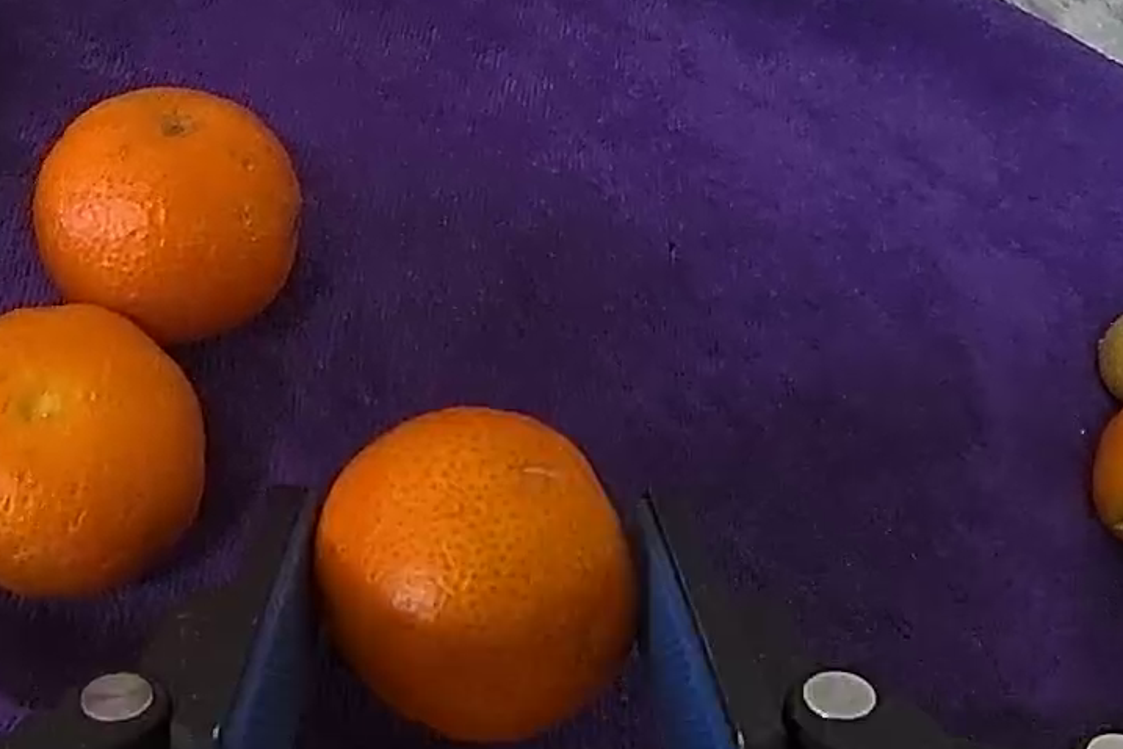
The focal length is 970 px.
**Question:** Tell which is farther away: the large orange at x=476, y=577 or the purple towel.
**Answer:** I think the purple towel.

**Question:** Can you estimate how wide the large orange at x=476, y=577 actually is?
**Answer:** The large orange at x=476, y=577: about 1.4 inches.

